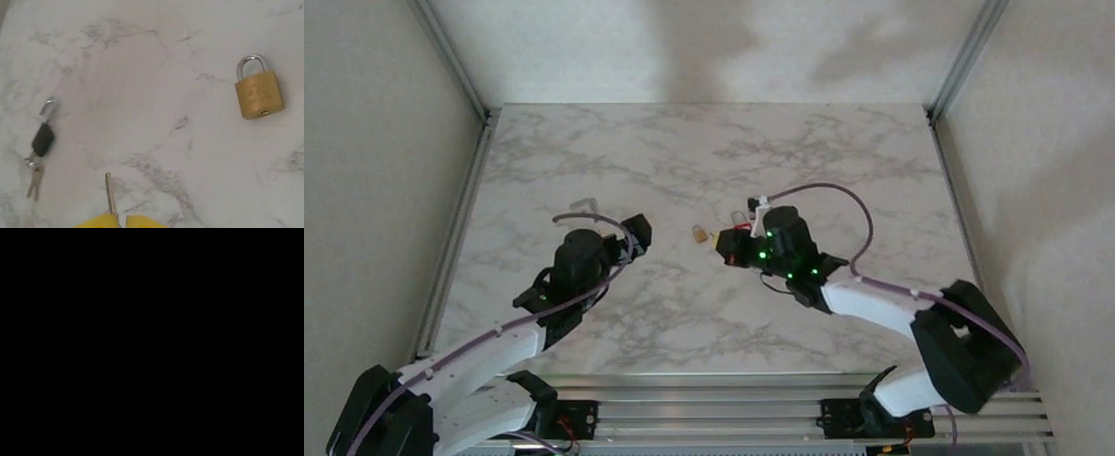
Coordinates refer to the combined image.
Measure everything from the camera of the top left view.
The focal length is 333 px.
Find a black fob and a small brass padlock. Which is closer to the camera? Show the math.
Black fob: at (39, 149), depth ≈ 36.4 cm
Small brass padlock: at (259, 90), depth ≈ 20.1 cm
Compare the depths: 20.1 < 36.4
Closer: small brass padlock
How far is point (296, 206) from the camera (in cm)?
17.8
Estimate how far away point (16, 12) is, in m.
0.58
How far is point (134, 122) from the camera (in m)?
0.29
